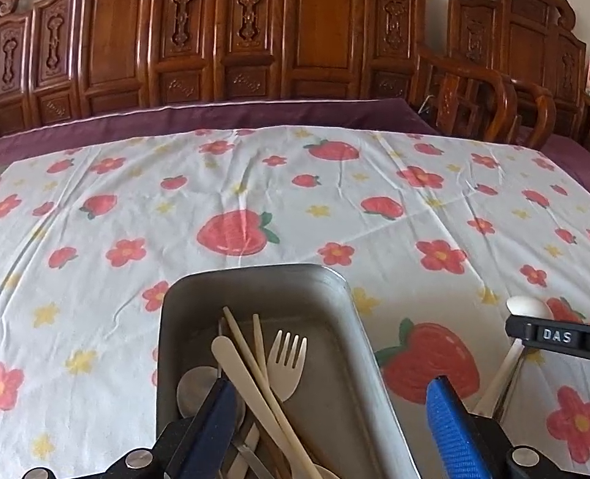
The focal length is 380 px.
Operator: distance camera point x=392, y=464
Robot: about 0.175 meters
Operator: Which of point x=492, y=26 and point x=517, y=241 is at the greater distance from the camera?
Robot: point x=492, y=26
Operator: Could you estimate how far point x=426, y=109 is from the camera?
Robot: about 1.097 meters
Operator: what's the real distance point x=128, y=304 to point x=324, y=434
Robot: about 0.195 meters
Operator: Which sits in front relative to the camera, point x=128, y=304 or point x=425, y=103?
Robot: point x=128, y=304
Operator: How far apart are point x=517, y=241 and point x=426, y=109 in real space, point to point?
Robot: about 0.828 meters
Operator: I'd like the distance from the camera to point x=324, y=434.
Robot: about 0.212 meters
